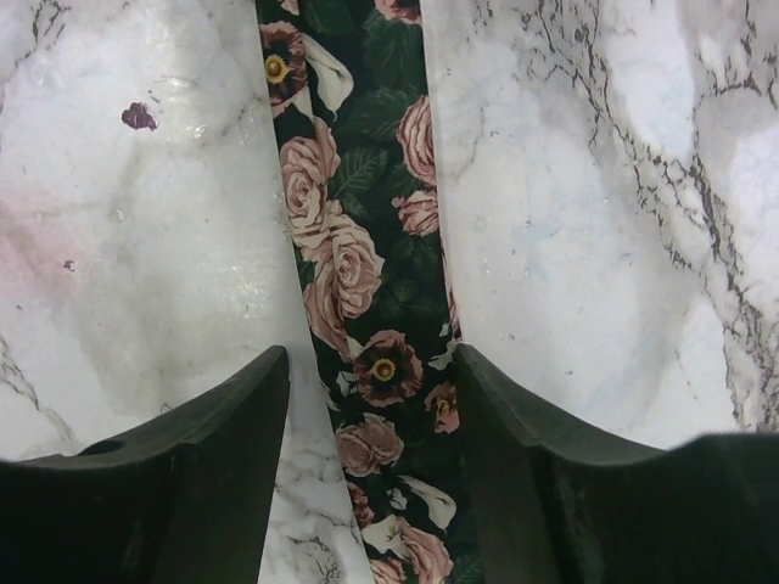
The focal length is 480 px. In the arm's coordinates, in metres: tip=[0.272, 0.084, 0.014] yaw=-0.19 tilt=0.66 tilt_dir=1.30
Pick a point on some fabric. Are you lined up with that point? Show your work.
Fabric: pixel (345, 60)
Spot straight below the gripper: (373, 357)
Error right in the picture ≈ -0.006 m
Error up in the picture ≈ 0.085 m
Picture right, in the arm's axes = (cos(yaw), sin(yaw)) = (cos(-0.19), sin(-0.19)) = (0.982, -0.189)
Picture up, in the arm's axes = (-sin(yaw), cos(yaw)) = (0.189, 0.982)
Move = error right · picture right + error up · picture up = -0.006 · (0.982, -0.189) + 0.085 · (0.189, 0.982) = (0.010, 0.085) m
Target = tip + move = (0.272, 0.084) + (0.010, 0.085) = (0.282, 0.169) m
Distance to move = √(0.010² + 0.085²) = 0.086 m
Lined up (within 0.02 m)? 0.086 ≥ 0.02, so no
